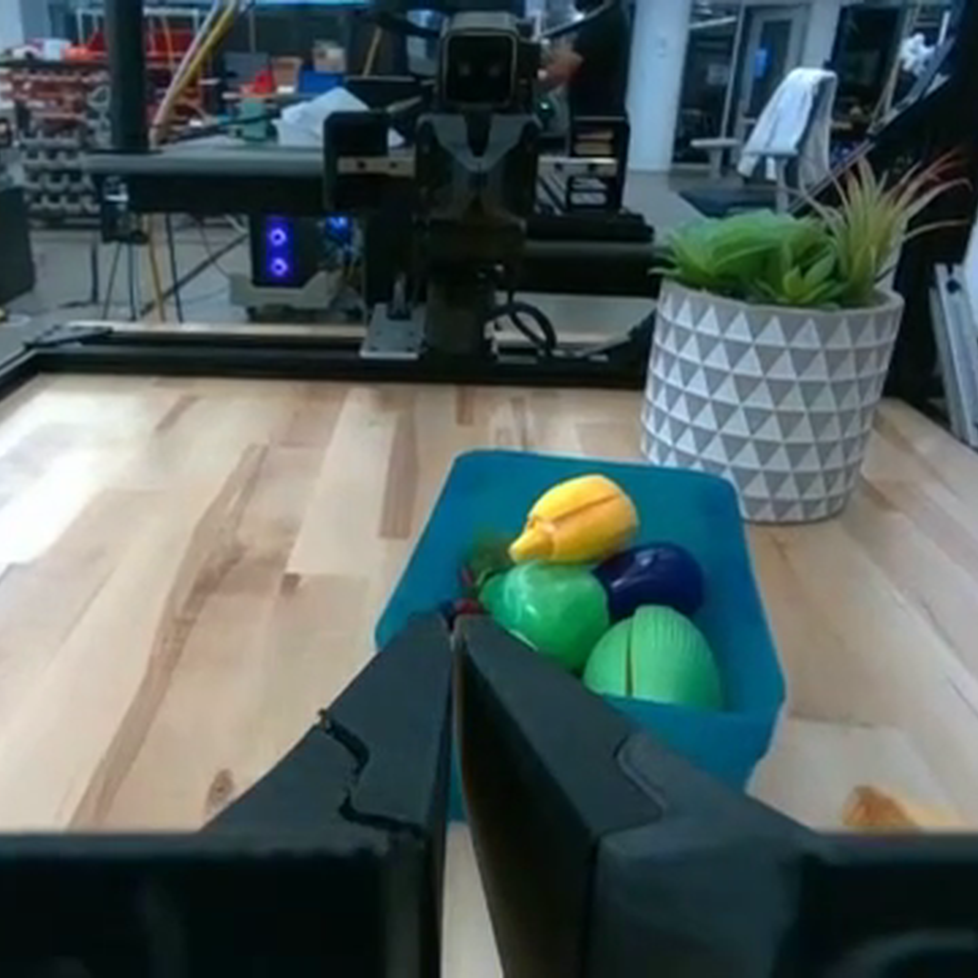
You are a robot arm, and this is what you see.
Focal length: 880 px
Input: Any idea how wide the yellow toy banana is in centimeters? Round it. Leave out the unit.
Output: 5
